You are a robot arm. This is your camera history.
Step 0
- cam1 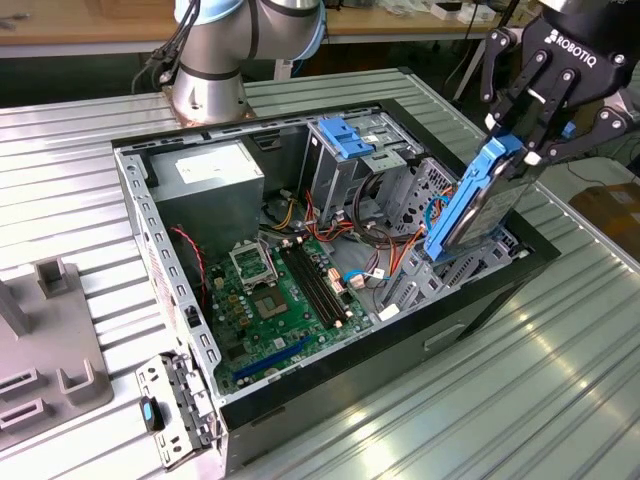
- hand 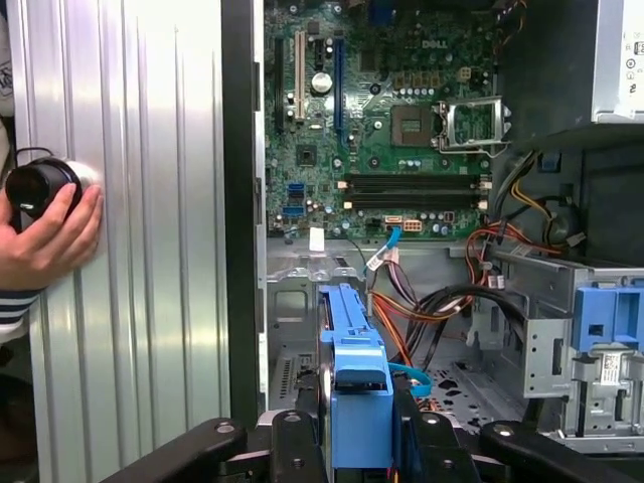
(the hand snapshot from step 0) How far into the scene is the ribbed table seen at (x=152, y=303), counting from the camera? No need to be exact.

17 inches.

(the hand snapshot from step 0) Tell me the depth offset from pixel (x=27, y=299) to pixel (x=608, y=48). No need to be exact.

-6 inches.

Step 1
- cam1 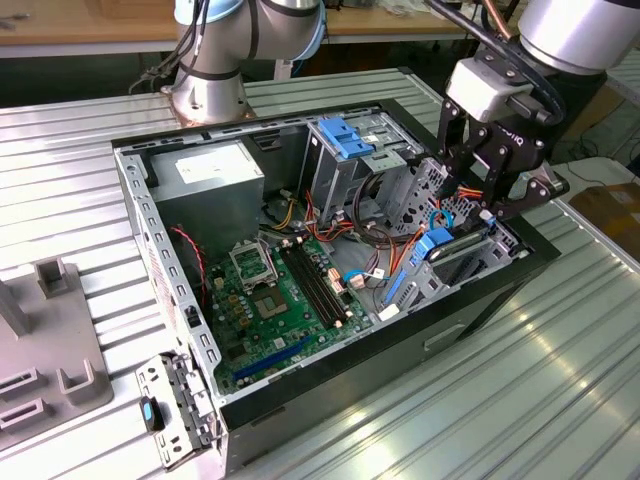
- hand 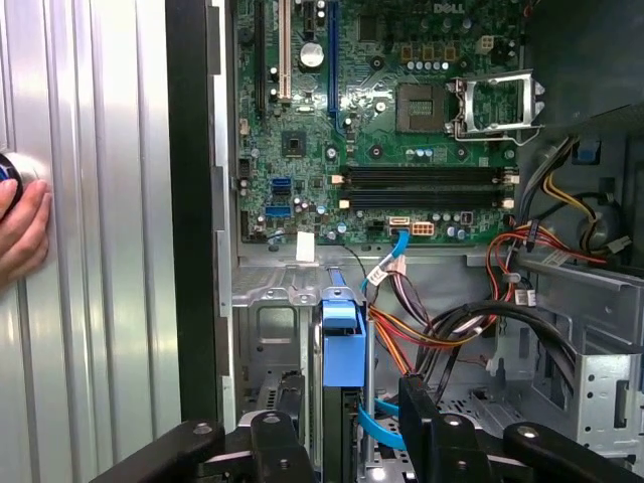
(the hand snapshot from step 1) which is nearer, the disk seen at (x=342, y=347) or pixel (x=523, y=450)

Pixel (x=523, y=450).

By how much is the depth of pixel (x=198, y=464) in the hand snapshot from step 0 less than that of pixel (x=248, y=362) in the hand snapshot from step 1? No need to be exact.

11 inches.

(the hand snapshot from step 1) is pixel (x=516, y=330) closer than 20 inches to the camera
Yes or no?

Yes.

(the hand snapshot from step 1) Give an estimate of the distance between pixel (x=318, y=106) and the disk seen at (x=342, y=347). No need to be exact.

9 inches.

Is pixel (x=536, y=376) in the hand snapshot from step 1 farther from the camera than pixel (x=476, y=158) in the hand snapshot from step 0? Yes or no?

No.

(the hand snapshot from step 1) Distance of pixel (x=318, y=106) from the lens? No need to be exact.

14 inches.

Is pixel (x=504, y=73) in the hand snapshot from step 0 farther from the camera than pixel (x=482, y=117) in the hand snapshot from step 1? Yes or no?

Yes.

